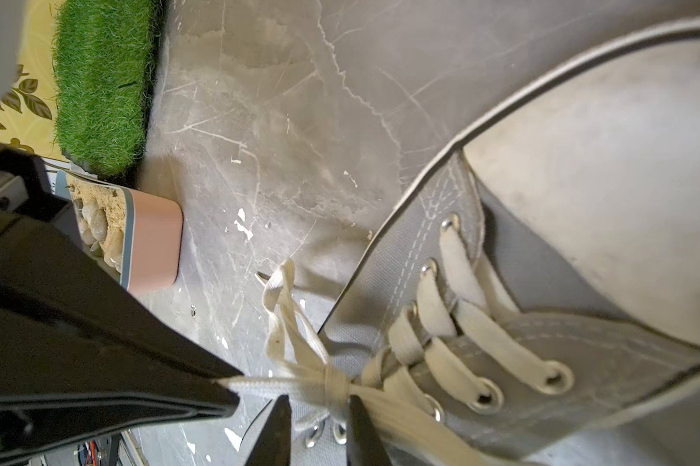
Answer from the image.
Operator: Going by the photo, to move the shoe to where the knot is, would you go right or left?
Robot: left
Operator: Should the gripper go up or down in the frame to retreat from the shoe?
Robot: down
